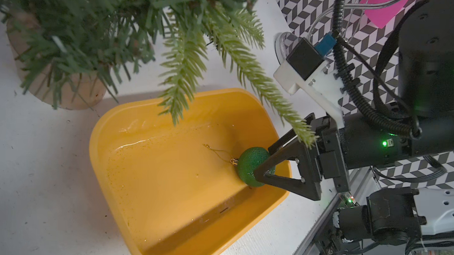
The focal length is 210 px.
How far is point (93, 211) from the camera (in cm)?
22.0
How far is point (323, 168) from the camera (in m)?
0.21
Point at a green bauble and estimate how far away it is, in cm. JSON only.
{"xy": [255, 156], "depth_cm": 31.5}
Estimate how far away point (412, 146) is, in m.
0.20
